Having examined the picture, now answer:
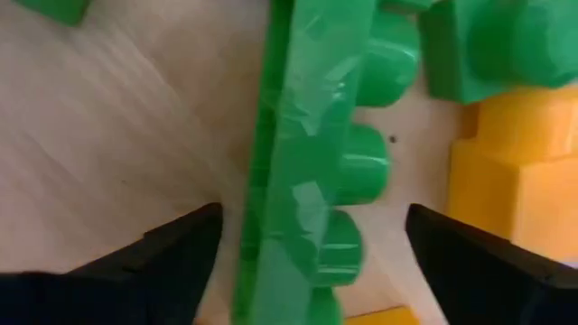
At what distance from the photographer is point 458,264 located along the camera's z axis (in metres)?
0.079

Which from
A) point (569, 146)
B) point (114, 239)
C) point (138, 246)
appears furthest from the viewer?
point (114, 239)

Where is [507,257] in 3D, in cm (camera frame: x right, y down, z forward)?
(5.0, 2.1, 6.6)

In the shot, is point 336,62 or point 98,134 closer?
point 336,62

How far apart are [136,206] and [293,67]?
0.081 m

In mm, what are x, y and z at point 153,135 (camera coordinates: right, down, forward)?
(-48, -10, 102)

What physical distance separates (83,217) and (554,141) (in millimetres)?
163

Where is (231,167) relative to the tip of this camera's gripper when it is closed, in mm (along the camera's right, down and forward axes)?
(-32, -17, 1)

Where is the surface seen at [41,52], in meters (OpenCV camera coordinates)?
(-0.077, -0.035, 0.090)

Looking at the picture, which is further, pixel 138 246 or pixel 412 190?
pixel 412 190

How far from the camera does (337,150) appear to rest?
0.077 m

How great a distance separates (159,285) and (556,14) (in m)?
0.116

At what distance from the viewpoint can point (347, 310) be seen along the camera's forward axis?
0.140m

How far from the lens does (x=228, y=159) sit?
109 mm

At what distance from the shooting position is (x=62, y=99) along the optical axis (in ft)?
0.312

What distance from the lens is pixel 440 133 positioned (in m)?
0.116

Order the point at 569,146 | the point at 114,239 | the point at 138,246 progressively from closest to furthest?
the point at 138,246, the point at 569,146, the point at 114,239

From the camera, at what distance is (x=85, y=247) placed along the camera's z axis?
0.113 meters

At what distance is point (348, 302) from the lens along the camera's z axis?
138 millimetres

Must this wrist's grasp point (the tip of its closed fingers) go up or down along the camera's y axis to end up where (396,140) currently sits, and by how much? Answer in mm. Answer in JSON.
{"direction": "up", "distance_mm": 28}

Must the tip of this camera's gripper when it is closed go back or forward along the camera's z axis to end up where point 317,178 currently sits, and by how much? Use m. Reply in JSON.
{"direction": "back", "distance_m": 0.030}

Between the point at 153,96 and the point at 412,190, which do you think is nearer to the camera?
the point at 153,96

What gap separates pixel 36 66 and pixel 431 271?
0.140 m

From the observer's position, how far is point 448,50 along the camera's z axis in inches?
3.70

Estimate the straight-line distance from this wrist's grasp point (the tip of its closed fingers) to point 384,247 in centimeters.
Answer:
4.3

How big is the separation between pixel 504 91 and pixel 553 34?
21mm

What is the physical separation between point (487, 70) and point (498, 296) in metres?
0.065
